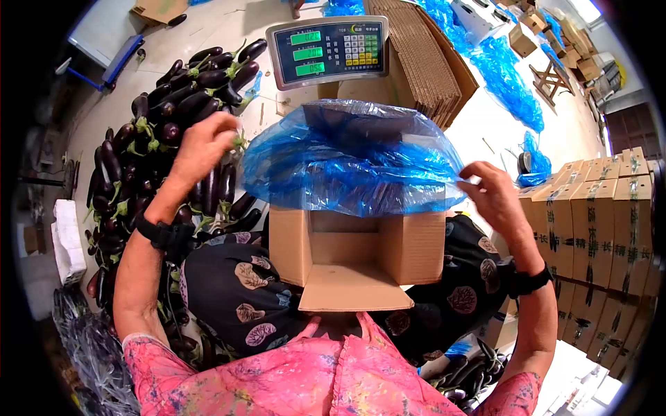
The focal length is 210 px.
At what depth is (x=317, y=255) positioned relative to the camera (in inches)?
22.32

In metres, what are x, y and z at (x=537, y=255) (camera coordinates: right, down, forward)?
(0.263, 0.056, 0.194)

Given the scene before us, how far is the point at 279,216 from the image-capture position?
1.262 ft

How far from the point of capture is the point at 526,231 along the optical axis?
203mm

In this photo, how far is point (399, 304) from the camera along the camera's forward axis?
0.973 ft

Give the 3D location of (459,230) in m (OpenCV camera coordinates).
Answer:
(0.256, 0.035, 0.417)

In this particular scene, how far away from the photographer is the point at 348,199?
0.374 meters

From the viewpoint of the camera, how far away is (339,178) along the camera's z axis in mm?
369

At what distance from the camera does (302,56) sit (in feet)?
1.072

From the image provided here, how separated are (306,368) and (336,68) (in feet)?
1.679

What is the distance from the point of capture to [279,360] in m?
0.227

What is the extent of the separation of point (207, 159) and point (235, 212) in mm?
387

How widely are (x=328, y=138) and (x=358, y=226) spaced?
28.1 cm

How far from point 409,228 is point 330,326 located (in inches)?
9.55

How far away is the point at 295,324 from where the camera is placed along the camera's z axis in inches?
13.07

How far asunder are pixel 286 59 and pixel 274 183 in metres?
0.253

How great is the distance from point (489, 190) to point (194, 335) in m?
1.065

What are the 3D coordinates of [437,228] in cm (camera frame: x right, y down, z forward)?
(17.8, 2.6, 37.0)
